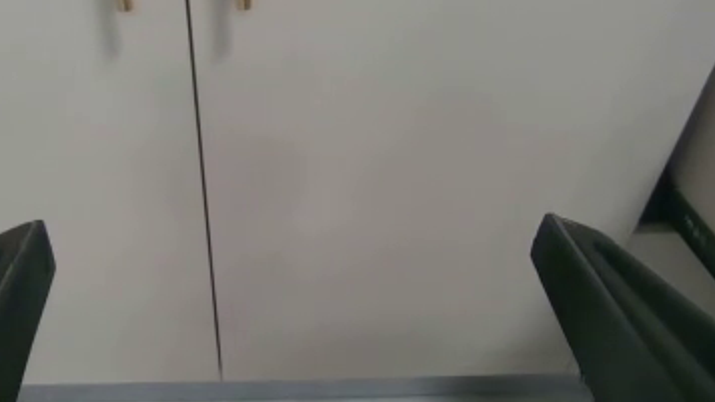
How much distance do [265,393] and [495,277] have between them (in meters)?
0.34

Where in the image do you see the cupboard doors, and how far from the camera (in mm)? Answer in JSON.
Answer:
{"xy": [413, 139], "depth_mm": 565}

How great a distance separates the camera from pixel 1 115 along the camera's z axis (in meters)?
0.49

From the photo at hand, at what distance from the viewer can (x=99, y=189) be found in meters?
0.55

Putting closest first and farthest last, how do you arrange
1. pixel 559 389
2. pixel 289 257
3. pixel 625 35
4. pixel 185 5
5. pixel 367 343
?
pixel 185 5 < pixel 625 35 < pixel 289 257 < pixel 367 343 < pixel 559 389

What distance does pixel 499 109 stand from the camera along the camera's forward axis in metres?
0.56

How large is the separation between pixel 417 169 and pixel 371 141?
52 millimetres

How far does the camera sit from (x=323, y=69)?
51.3cm

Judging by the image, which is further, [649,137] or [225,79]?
[649,137]

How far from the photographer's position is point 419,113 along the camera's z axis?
1.806ft

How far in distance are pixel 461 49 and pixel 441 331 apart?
32.5cm

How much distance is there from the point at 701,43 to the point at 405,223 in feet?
0.86

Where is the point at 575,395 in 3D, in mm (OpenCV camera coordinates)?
(283, 258, 900)

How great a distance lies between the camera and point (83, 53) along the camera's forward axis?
47.3 centimetres

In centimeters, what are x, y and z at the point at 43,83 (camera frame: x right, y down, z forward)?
(-24.1, -9.2, 48.1)

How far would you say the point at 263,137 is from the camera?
0.54 meters

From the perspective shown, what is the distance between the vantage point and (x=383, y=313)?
69.4cm

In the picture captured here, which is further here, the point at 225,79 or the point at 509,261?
the point at 509,261
